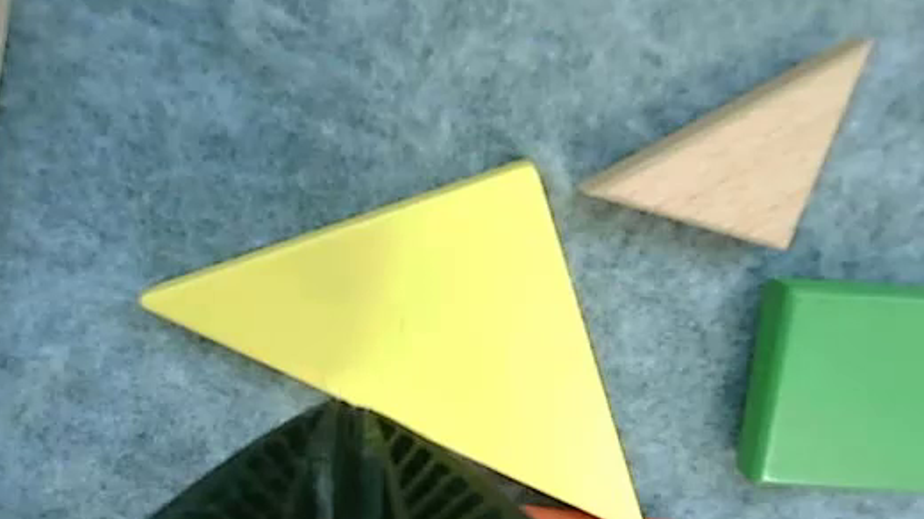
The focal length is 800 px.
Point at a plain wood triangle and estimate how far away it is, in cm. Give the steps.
Position in the image: (731, 160)
Edge pixels: (721, 107), (791, 237)
Span in pixels = √((791 - 721)² + (237 - 107)²) = 148 px
Physical span ≈ 2.4 cm
Distance from the camera = focal length · physical span / span in pixels = 800 · 2.4 / 148 = 13.0 cm
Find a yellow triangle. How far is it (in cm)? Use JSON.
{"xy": [429, 315], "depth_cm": 13.1}
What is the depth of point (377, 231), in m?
0.128
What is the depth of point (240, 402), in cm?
14.4
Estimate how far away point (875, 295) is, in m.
0.131
